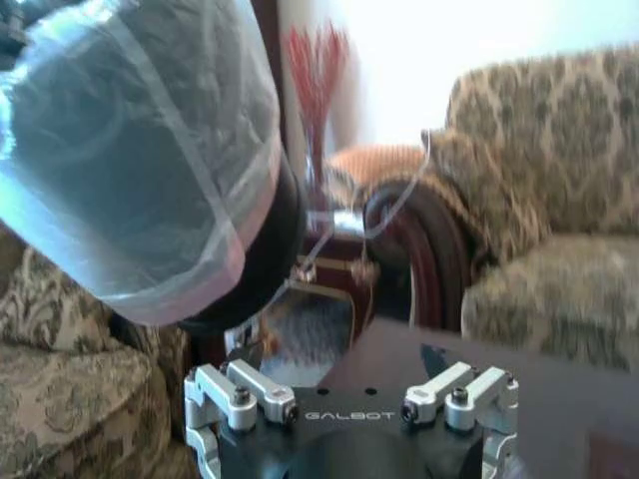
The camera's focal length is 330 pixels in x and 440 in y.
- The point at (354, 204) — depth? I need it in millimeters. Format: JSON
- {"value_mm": 1424}
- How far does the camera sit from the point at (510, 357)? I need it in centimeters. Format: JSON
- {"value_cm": 46.0}
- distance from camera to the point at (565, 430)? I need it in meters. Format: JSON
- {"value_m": 0.334}
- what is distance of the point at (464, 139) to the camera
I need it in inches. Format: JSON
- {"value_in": 40.5}
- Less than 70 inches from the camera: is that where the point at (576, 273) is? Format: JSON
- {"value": true}
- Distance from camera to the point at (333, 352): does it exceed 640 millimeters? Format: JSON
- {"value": true}
